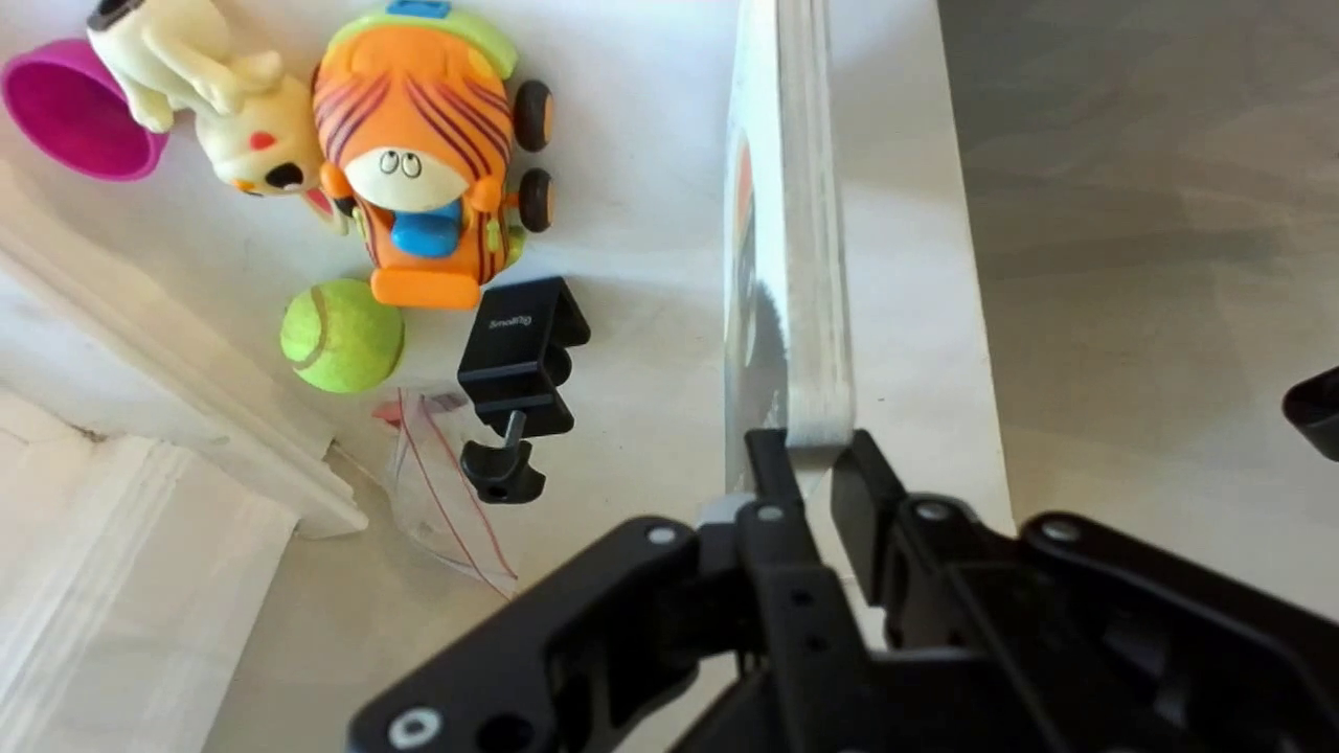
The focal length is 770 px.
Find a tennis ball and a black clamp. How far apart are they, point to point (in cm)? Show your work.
Tennis ball: pixel (341, 333), depth ≈ 41.5 cm
Black clamp: pixel (531, 325), depth ≈ 41.1 cm
Offset across the image ≈ 10.4 cm
Depth offset = 41.5 − 41.1 = 0.4 cm
Straight-line distance = √(offset across the image² + depth offset²) = √(10.4² + 0.4²) = 10.4 cm
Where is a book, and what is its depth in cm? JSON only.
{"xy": [788, 312], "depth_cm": 15.6}
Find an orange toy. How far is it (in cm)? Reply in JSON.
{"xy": [421, 121], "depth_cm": 29.6}
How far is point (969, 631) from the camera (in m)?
0.095
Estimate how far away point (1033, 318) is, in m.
0.808
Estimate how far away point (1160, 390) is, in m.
0.702
